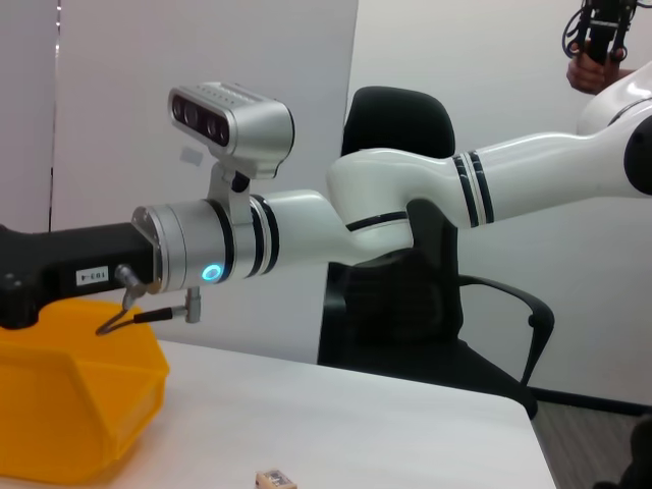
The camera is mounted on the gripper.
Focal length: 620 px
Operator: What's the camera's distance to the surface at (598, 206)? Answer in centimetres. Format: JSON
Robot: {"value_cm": 254.0}
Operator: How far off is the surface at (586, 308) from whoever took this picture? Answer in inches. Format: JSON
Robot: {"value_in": 103.5}
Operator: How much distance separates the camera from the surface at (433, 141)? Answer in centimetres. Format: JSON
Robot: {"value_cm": 190.0}
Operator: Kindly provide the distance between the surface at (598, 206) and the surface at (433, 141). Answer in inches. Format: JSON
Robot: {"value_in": 40.3}
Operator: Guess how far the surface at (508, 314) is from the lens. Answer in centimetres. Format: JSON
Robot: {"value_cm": 266.5}
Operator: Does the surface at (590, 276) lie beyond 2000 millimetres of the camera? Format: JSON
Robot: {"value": true}
